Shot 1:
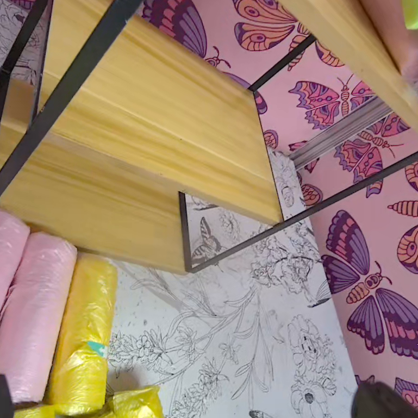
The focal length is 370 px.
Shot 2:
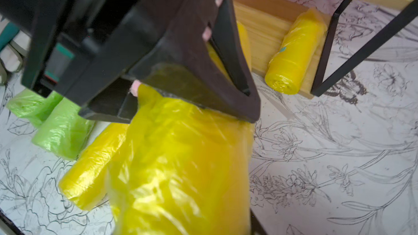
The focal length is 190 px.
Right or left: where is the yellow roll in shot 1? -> left
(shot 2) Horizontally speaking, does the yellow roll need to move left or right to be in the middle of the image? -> left
